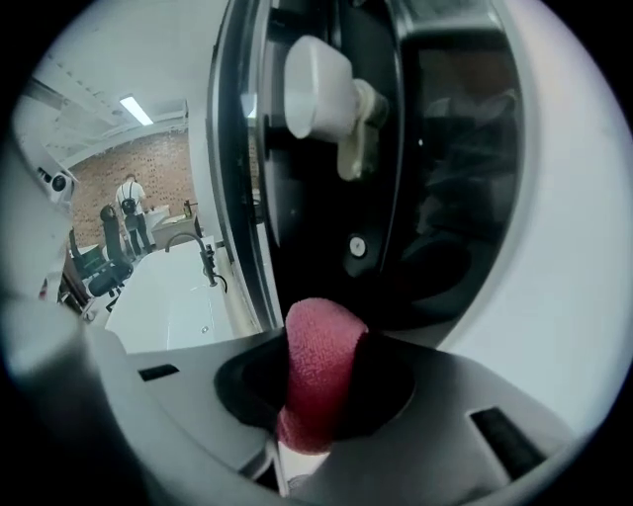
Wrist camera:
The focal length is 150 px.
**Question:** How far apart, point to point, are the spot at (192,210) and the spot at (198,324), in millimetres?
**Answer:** 1302 mm.

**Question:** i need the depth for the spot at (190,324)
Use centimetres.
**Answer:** 84.9 cm.

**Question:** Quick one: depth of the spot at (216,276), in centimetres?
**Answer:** 70.3 cm.

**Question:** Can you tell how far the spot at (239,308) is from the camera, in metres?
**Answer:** 1.165 m.

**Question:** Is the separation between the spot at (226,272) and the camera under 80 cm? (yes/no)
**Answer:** No.

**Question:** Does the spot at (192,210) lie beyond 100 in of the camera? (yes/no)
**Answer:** No.

